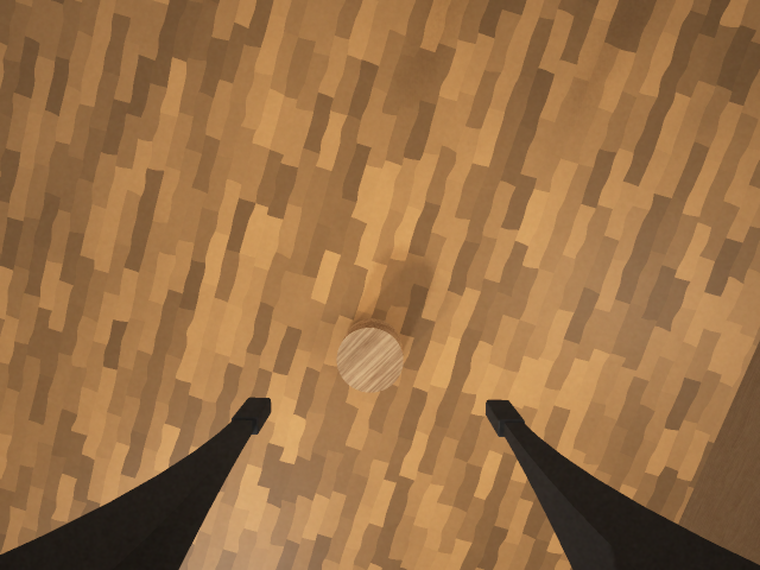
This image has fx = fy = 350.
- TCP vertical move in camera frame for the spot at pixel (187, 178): up
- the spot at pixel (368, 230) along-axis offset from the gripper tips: 0.096 m
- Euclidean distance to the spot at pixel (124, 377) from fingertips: 0.211 m
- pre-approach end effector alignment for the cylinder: left: 0.005 m, then up: 0.000 m
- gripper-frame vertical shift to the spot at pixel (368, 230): up: 0.077 m
